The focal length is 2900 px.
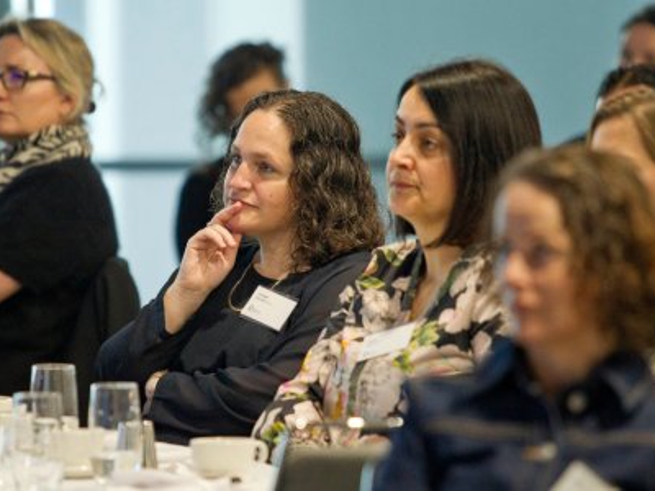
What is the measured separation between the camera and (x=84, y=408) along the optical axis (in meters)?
8.21

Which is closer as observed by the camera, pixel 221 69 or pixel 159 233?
pixel 221 69

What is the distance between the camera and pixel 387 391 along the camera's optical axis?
4903 mm

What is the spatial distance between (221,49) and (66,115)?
461 centimetres

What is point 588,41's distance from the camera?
13782 millimetres

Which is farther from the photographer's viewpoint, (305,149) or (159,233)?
(159,233)

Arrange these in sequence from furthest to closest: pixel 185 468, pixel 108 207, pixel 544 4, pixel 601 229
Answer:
pixel 544 4, pixel 108 207, pixel 185 468, pixel 601 229

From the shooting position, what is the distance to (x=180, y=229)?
10.9m

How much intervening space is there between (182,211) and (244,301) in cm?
488

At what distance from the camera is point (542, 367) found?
3.19m

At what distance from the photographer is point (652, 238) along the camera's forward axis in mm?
3168

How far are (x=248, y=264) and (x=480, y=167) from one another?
1.34m

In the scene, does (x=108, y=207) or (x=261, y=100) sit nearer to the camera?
(x=261, y=100)

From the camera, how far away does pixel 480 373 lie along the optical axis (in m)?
3.28

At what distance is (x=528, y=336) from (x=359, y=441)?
1746 millimetres

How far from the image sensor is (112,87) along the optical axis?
13.5 meters

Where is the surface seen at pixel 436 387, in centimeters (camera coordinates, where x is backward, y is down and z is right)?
(-328, 16, 12)

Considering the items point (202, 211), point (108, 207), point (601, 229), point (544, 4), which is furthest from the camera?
point (544, 4)

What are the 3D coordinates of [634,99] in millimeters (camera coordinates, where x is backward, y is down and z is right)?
(-4680, -236, 494)

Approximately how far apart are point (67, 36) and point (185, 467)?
461 centimetres

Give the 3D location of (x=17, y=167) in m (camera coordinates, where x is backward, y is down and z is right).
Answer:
(-8.77, -0.24, -0.94)

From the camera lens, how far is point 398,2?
1370cm

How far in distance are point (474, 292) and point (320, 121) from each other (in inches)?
60.8
